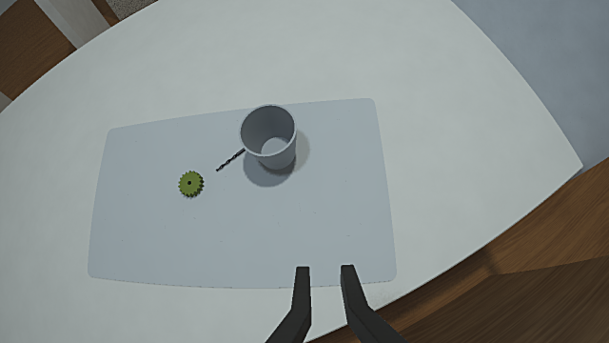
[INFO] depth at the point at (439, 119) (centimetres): 48.9
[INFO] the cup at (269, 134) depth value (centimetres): 49.0
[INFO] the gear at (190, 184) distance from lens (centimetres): 47.5
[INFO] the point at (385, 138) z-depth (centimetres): 48.6
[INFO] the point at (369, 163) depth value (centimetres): 47.1
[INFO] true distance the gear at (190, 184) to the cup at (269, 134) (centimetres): 15.0
